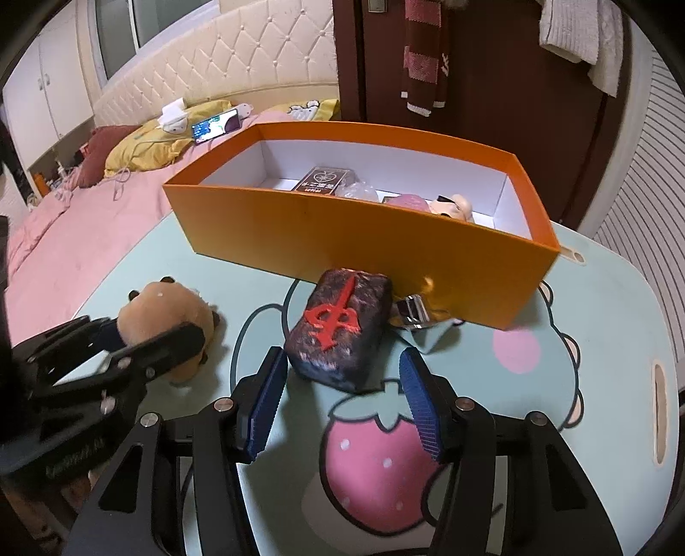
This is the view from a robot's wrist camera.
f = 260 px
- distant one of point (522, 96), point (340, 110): Point (340, 110)
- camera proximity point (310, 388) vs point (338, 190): Point (310, 388)
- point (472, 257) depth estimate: 104 mm
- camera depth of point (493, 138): 527 mm
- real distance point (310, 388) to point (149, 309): 93 mm
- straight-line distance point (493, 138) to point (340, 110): 437 mm
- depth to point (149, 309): 108 mm
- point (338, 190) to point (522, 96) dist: 631 mm
